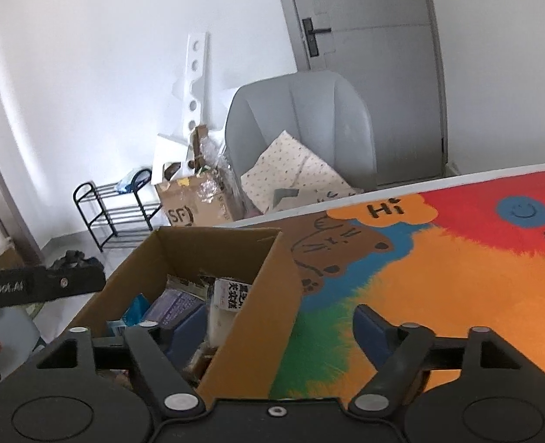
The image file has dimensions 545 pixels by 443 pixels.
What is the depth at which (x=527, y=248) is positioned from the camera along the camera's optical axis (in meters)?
0.32

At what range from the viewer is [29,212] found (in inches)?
88.39

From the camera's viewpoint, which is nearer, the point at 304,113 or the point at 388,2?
the point at 304,113

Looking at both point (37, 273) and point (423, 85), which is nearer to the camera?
point (37, 273)

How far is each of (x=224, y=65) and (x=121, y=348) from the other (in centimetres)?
190.7

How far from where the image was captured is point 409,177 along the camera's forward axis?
6.665ft

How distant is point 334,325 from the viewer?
0.32 meters

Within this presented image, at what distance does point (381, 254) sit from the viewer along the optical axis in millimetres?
391

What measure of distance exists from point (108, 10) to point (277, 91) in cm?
144.9

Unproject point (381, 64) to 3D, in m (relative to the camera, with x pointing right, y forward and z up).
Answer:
(0.632, 1.675, 0.926)

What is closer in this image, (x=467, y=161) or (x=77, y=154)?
(x=467, y=161)

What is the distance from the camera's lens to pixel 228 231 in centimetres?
31.8

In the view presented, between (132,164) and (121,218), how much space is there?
1.477ft

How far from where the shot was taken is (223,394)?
0.19 m

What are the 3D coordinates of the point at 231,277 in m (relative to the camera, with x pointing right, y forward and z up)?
(-0.044, 0.346, -0.060)

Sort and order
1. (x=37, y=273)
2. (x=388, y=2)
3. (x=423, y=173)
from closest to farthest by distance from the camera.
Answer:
(x=37, y=273) → (x=388, y=2) → (x=423, y=173)

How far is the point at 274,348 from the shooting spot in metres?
0.26

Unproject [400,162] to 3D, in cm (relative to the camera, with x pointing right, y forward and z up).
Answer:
(83.1, 198.6, 38.6)

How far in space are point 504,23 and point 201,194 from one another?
1.75m

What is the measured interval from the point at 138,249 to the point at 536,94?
52.78 inches

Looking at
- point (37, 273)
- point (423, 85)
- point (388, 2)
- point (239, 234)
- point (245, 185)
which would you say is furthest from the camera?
point (423, 85)

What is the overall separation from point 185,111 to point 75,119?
87.1 centimetres

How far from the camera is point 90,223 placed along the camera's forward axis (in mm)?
2190
